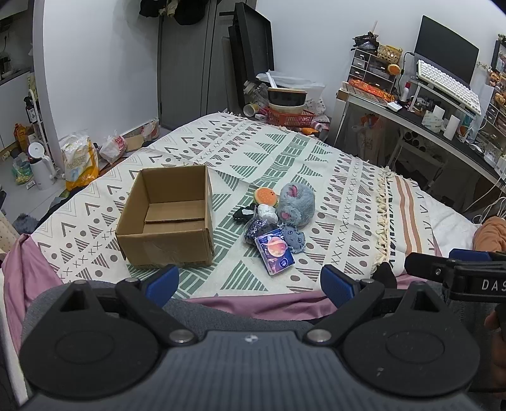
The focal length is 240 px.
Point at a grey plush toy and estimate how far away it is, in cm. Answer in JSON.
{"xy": [296, 204], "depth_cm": 47.0}
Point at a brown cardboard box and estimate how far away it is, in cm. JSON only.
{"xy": [166, 224], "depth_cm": 48.1}
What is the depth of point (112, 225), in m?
0.466
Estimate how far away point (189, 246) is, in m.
0.362
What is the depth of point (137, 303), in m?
0.075
